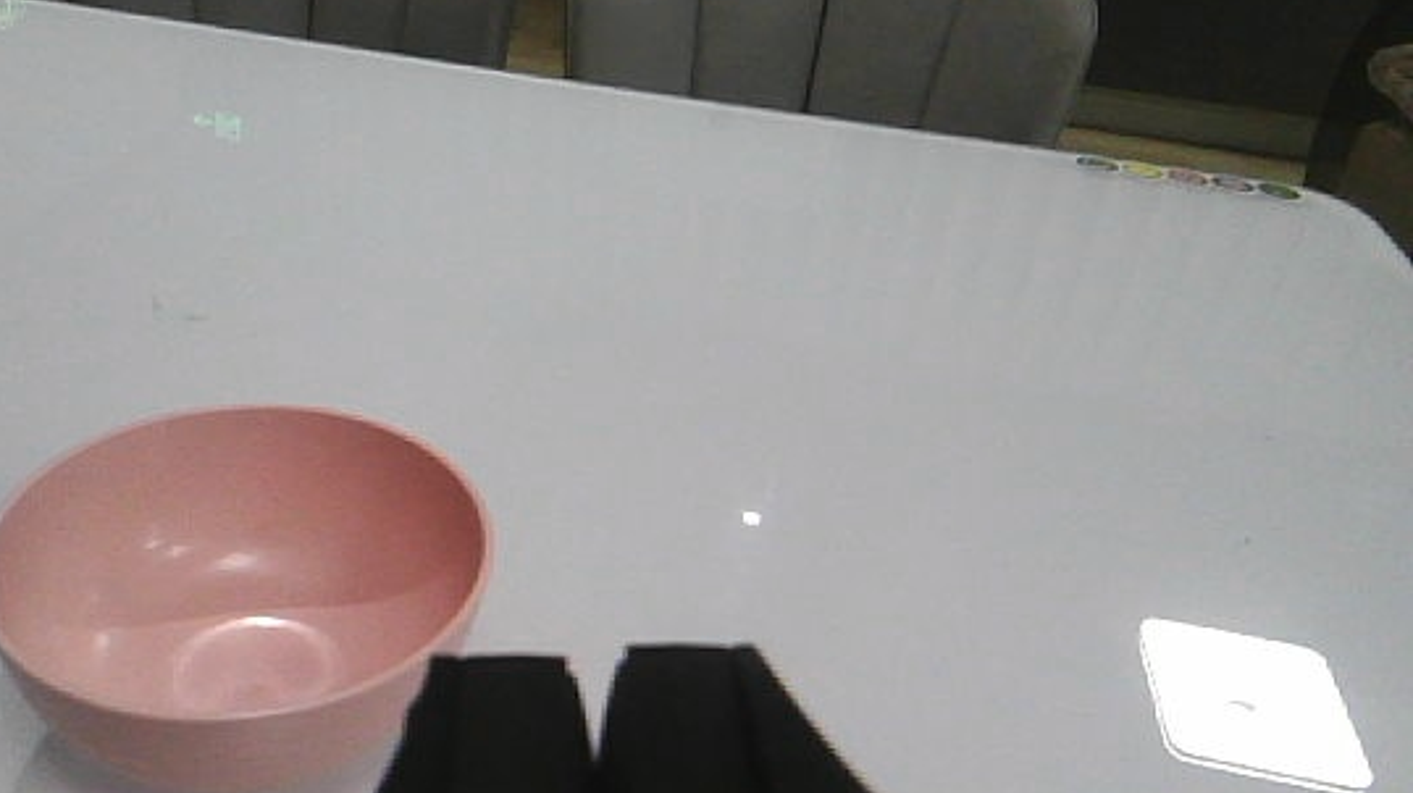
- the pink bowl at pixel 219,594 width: 0.130 m
